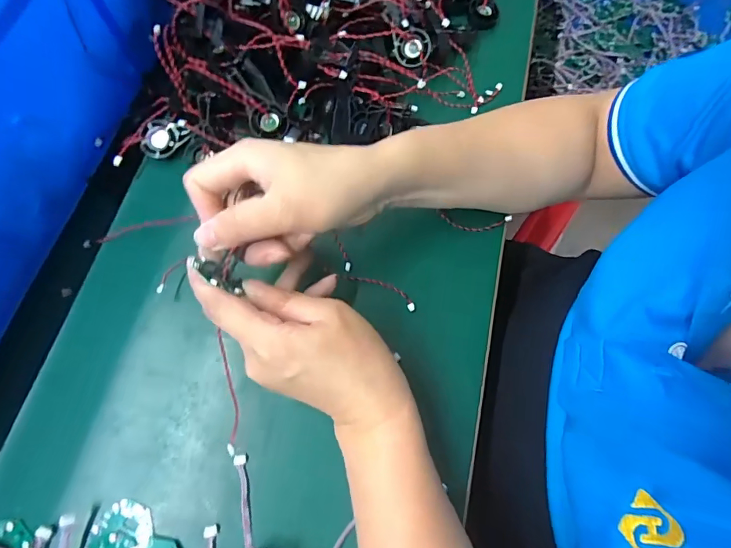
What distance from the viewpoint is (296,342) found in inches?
8.90

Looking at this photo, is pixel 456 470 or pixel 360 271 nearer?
pixel 456 470

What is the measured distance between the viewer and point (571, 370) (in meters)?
0.253

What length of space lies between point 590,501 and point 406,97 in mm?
314

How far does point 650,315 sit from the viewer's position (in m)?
0.220

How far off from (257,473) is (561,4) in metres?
0.845

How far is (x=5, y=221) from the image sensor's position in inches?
11.92

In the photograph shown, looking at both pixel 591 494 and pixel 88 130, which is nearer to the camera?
pixel 591 494

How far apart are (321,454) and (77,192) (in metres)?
0.279

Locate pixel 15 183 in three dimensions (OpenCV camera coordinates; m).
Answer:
(-0.239, -0.062, 0.302)

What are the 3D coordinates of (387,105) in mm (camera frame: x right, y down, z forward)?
(18, -140, 358)

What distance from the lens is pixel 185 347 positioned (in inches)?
12.03

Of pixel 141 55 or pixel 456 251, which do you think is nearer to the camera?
pixel 456 251

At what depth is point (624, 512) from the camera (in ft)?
0.642

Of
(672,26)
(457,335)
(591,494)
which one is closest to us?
(591,494)

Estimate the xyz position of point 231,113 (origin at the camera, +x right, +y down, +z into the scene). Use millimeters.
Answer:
(-106, -127, 345)

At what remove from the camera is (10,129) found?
0.282 metres

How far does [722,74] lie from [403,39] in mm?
230

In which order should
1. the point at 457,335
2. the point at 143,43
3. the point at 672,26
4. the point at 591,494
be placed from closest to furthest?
the point at 591,494, the point at 457,335, the point at 143,43, the point at 672,26

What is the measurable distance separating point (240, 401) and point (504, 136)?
263 mm

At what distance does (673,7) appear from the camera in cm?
74.8

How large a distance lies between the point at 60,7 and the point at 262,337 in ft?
0.898

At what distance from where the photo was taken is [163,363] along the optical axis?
301 millimetres
